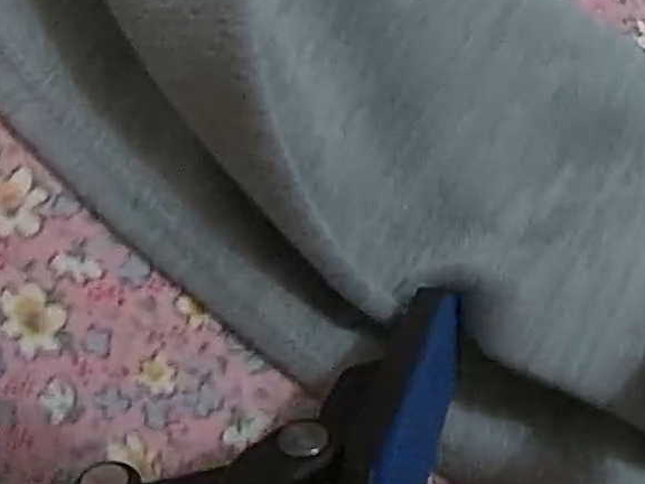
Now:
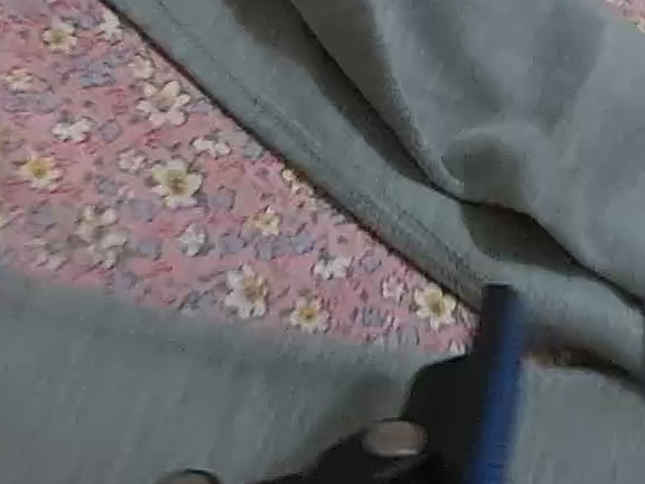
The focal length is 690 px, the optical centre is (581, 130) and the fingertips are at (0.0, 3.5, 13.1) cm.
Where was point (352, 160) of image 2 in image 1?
[268, 298]
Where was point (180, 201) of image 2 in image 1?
[39, 344]
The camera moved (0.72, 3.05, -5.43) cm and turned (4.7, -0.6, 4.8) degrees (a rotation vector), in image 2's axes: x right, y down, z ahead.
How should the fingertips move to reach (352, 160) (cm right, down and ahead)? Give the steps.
Same point in image 1: (268, 298)
Lens distortion: large, but it has little effect on this depth
Without the rotation = (268, 298) rotated by (-4.7, 0.6, -4.8) degrees = (287, 384)
Disparity in y = 384 - 160 = 224 px
Pixels from centre = 384 - 130 = 254 px
Depth = (focal length * move down - pixels from centre * move ahead) / disparity = (690 * 3.05 - 254 * (-5.43)) / 224 = (2104.5 - (-1379.22)) / 224 = 3483.72 / 224 = 15.6 cm
Right of the camera ~ -5.4 cm
Down from the camera ~ 0.7 cm
Offset = (right, down, depth) - fingertips = (-5.4, 0.7, 15.6) - (0.0, 3.5, 13.1) = (-5.4, -2.8, 2.5) cm
Between the fingers? no
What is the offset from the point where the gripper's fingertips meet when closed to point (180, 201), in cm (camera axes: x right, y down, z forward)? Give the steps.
Same point in image 1: (39, 344)
Lens distortion: too large to triangulate
Estimated depth ~ 12.9 cm
Right of the camera ~ -8.6 cm
Down from the camera ~ 1.5 cm
Offset = (right, down, depth) - fingertips = (-8.6, 1.5, 12.9) - (0.0, 3.5, 13.1) = (-8.6, -2.0, -0.2) cm
Between the fingers? no
